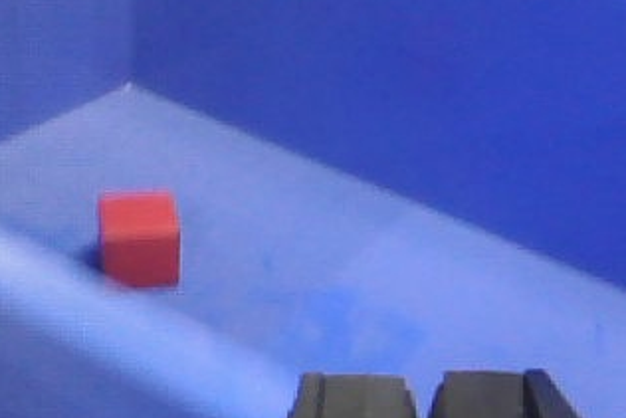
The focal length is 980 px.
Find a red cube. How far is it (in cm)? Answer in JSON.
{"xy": [137, 220], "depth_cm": 47.0}
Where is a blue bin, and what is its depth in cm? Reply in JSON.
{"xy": [407, 125], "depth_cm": 56.6}
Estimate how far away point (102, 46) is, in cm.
62.2
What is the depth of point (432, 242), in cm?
55.4
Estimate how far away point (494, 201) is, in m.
0.558
